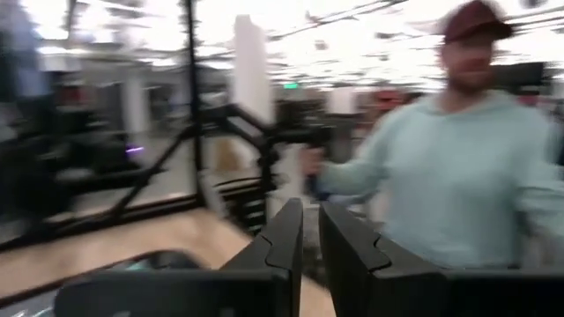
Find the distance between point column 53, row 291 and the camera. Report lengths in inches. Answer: 16.5
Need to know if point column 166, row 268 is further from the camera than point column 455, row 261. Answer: no
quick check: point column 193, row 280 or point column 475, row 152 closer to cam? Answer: point column 193, row 280
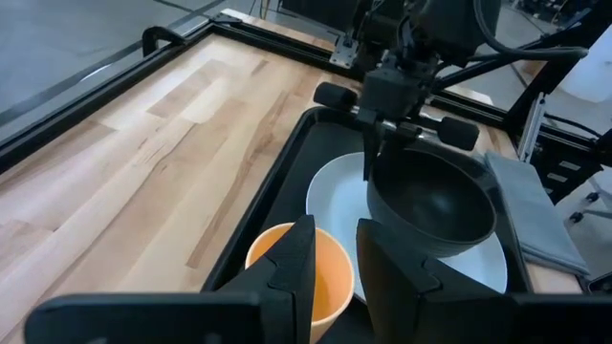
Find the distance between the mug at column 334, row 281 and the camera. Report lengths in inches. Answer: 10.2
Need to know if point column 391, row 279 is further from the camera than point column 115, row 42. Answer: no
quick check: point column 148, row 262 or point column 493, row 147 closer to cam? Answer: point column 148, row 262
